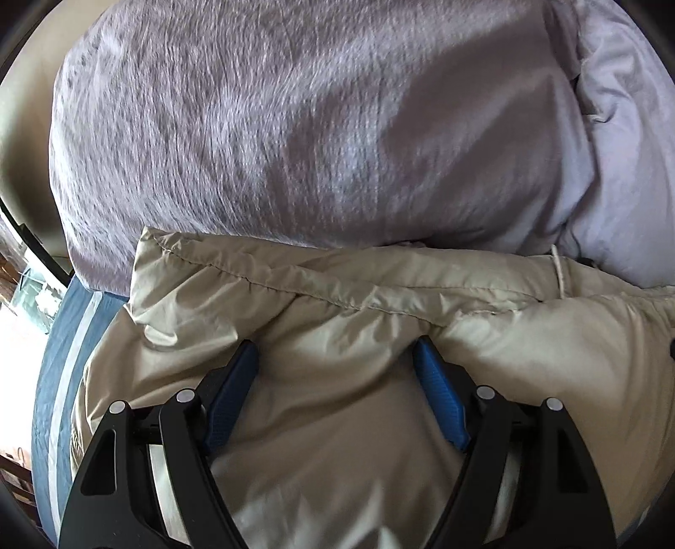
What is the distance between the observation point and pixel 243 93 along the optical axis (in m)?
0.105

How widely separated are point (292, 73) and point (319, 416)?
0.517 feet

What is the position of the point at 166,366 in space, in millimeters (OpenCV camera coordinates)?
(-78, 42, 95)

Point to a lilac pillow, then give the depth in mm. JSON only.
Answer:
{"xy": [274, 127], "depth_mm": 115}

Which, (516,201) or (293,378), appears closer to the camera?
(293,378)

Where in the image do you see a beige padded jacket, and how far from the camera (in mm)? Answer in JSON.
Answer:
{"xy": [338, 380], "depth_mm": 103}

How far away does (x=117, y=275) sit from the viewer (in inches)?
8.26

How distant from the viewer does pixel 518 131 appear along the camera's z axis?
12.0cm

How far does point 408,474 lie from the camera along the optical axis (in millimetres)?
74

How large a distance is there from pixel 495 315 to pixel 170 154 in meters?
0.205

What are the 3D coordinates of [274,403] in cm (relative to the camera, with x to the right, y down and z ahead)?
(-2.6, 5.4, 9.7)

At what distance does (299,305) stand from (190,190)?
10.3cm

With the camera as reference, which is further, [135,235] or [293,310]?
[135,235]

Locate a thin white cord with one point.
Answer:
(559, 270)

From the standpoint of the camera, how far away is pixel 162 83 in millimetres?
97

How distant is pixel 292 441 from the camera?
0.281 feet

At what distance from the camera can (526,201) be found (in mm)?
152

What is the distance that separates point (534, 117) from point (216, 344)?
0.758ft

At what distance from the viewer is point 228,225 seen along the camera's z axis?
0.524ft

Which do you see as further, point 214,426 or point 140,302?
point 140,302
